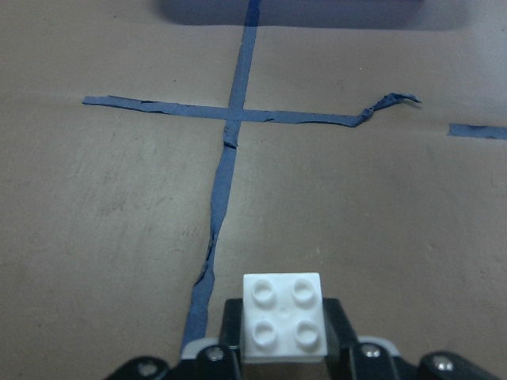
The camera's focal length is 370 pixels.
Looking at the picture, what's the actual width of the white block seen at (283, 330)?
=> 1.2 in
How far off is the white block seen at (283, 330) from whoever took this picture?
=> 5.6 in
